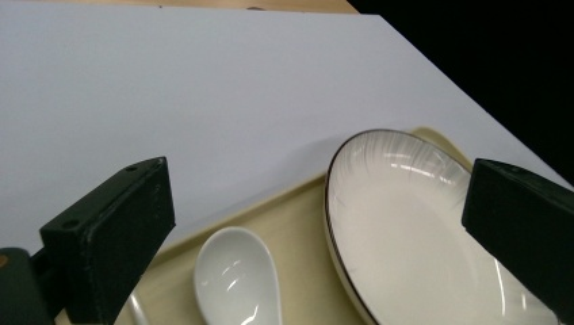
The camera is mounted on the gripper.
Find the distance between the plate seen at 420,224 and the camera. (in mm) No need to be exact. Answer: 243 millimeters.
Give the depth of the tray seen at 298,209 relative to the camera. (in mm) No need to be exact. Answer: 201 millimeters.
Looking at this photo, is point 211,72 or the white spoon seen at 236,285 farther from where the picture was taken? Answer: Point 211,72.
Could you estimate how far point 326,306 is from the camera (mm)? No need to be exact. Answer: 170 millimeters.
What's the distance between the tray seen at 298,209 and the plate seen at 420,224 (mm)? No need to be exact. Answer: 113 millimeters.
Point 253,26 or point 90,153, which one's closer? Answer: Point 90,153.
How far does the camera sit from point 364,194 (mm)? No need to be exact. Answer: 236 millimeters.
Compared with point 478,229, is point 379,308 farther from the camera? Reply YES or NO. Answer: YES.
